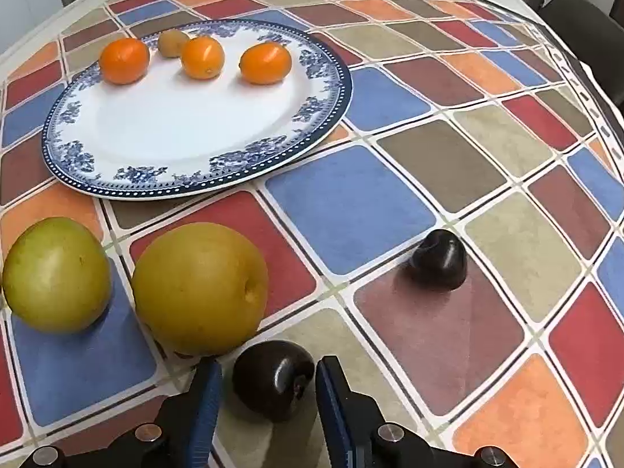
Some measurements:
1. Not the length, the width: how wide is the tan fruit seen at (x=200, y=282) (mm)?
47 millimeters
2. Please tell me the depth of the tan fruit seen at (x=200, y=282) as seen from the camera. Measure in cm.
11 centimeters
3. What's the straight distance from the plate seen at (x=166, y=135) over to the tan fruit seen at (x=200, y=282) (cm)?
13 centimeters
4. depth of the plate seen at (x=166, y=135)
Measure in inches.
8 inches
